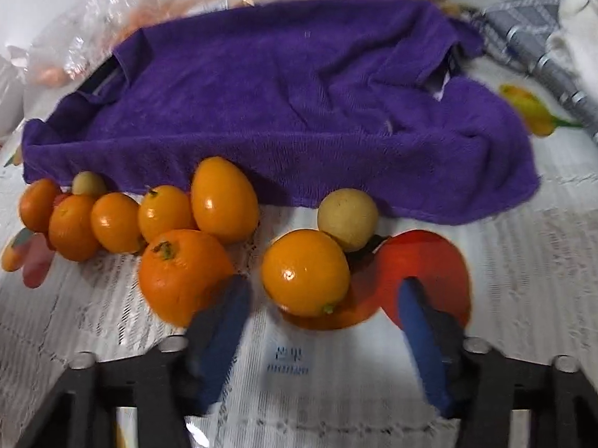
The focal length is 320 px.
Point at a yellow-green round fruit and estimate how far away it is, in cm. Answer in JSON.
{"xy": [347, 215], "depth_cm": 13.0}
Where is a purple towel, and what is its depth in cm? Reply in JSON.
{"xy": [312, 95], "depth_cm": 20.4}
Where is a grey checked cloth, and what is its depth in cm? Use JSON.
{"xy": [518, 27], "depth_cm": 21.0}
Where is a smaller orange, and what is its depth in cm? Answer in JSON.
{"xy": [164, 209], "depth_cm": 13.4}
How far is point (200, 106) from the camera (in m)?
0.222
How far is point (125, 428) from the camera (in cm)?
9.6
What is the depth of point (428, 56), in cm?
20.1
